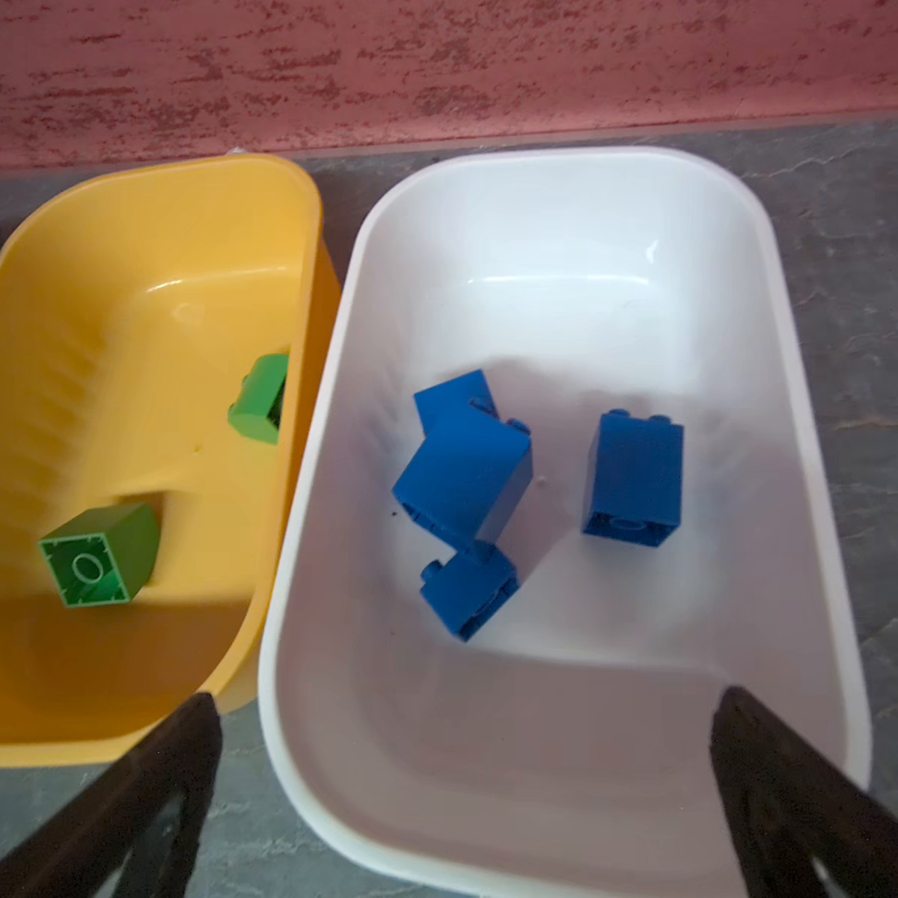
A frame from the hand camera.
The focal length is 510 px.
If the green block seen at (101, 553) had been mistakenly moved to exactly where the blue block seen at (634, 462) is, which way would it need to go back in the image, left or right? Left.
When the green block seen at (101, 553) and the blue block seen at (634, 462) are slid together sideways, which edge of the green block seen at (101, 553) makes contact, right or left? Right.
